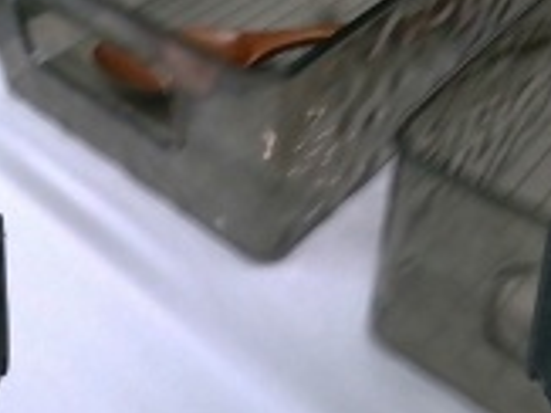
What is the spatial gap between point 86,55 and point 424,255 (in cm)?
14.1

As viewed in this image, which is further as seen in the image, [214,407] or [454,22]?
[454,22]

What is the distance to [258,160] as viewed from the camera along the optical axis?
0.679 feet

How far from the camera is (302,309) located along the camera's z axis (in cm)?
22.8

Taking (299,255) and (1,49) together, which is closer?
(299,255)

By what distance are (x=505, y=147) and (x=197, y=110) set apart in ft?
0.39

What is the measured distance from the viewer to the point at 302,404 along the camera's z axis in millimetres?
206

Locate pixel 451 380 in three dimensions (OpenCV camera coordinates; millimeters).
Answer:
(47, 48, 207)

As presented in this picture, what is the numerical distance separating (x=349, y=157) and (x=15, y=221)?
0.386 feet

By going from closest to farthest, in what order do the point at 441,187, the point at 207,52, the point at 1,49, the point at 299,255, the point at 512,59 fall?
the point at 441,187
the point at 207,52
the point at 512,59
the point at 299,255
the point at 1,49

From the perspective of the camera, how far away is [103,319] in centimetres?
22.4

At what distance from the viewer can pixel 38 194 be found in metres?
0.26

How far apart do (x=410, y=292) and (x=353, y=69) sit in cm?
6.5

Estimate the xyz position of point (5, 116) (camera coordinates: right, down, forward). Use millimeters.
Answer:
(-111, -37, 290)

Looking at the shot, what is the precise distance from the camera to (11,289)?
0.760 feet

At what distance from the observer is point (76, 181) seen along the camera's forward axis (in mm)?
265

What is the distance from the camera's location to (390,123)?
10.09 inches

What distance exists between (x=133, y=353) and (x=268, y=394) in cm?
4.2

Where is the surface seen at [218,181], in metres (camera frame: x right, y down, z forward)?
(-0.018, -0.008, 0.226)

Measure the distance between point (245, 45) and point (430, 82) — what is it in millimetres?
77

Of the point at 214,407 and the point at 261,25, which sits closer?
the point at 214,407

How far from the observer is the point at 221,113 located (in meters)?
0.20

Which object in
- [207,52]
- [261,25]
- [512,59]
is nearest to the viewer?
[207,52]
